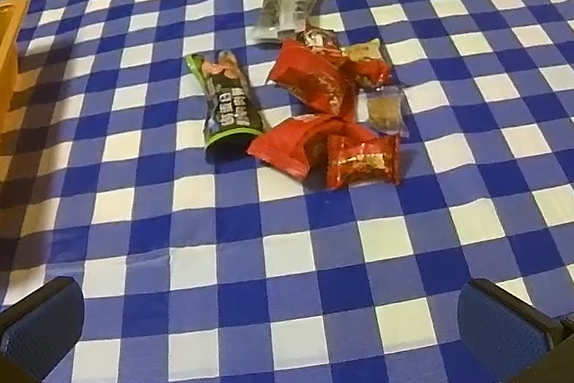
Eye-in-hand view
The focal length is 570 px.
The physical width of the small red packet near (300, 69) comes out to 0.032 metres.
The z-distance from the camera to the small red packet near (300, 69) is 0.374 metres.
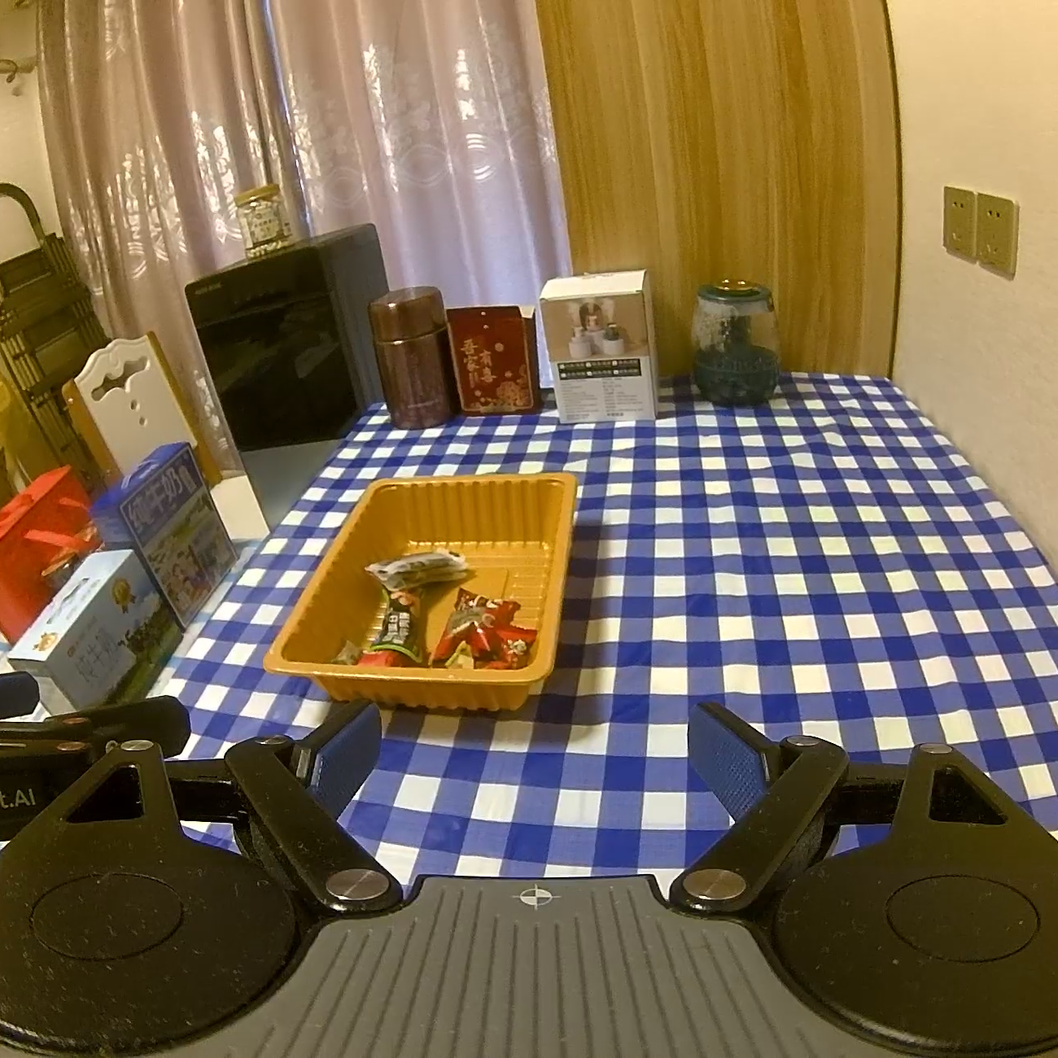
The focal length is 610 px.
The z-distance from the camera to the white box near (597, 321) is 0.727 metres.
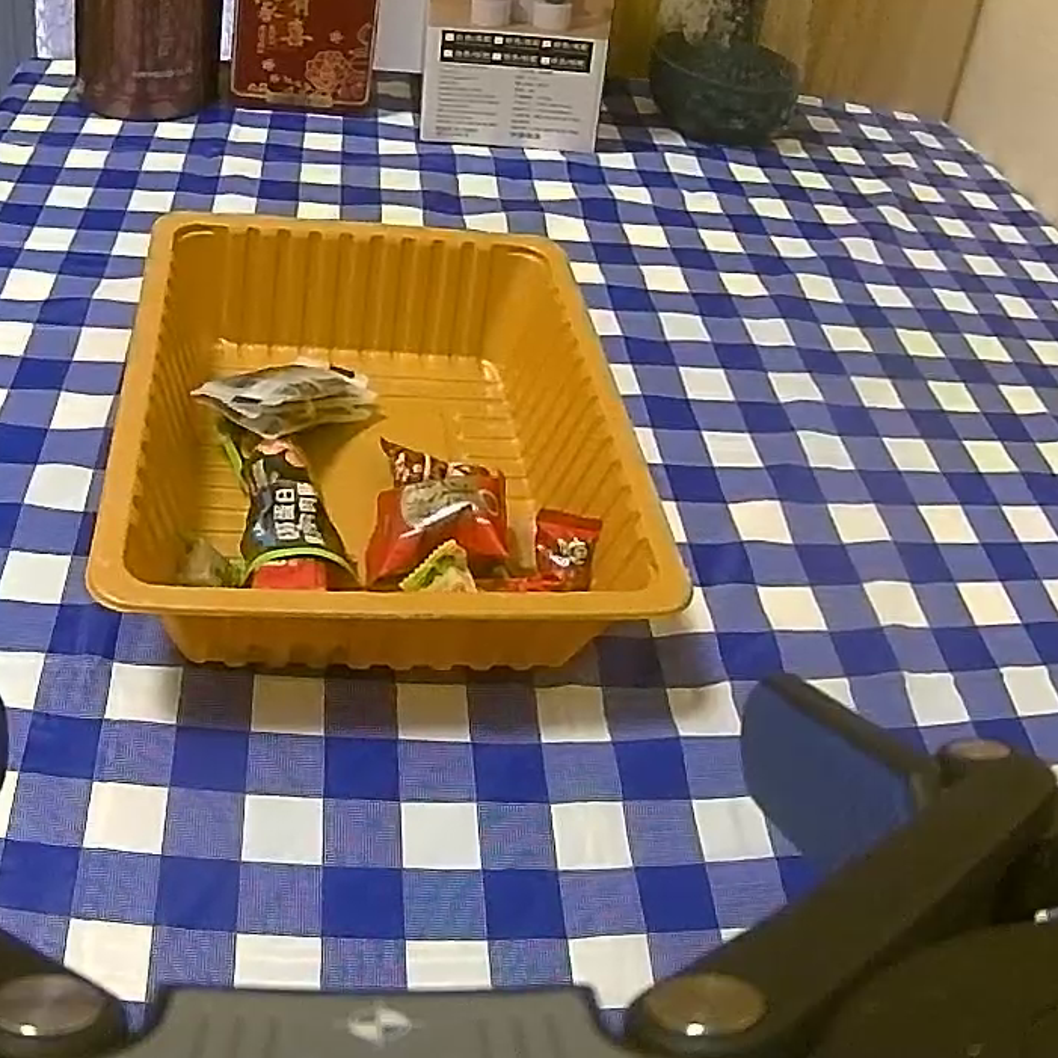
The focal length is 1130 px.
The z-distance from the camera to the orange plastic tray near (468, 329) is 0.606 metres.
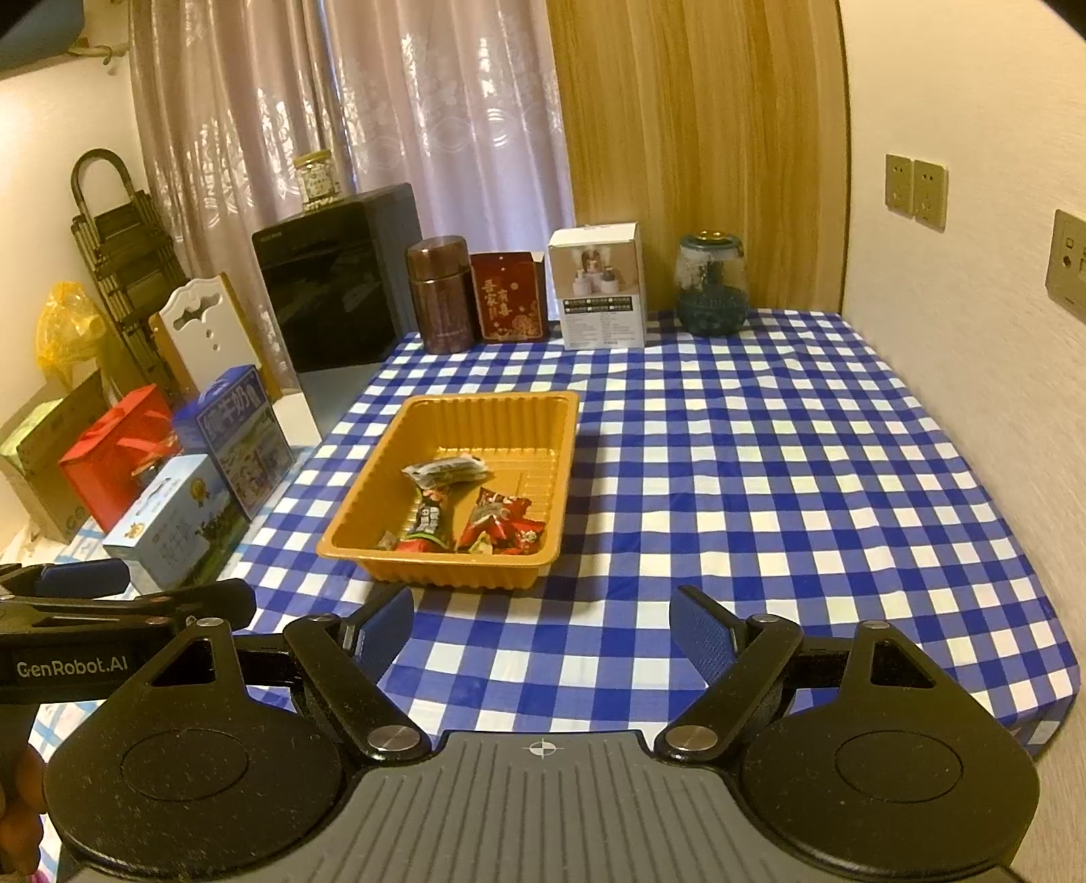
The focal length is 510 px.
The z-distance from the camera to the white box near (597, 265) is 0.724 metres.
